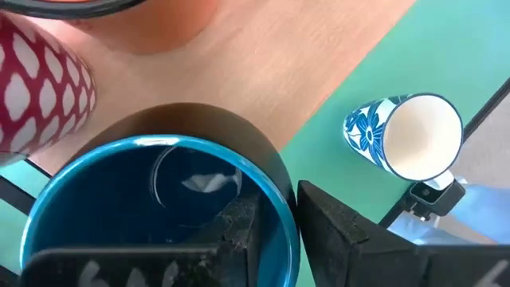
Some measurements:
Query: What depth direction, closer to the camera or farther from it, takes the white handle @ (440,182) to the red-and-white patterned mug @ (46,80)?
Result: Closer
Query: Would a person carrying the red-and-white patterned mug @ (46,80) over to the white handle @ (440,182) have to move it toward the right or the left side of the photo?
Result: Right
Query: Is the red-and-white patterned mug @ (46,80) down or up from the white handle @ (440,182) as it appears in the image?
Result: Up
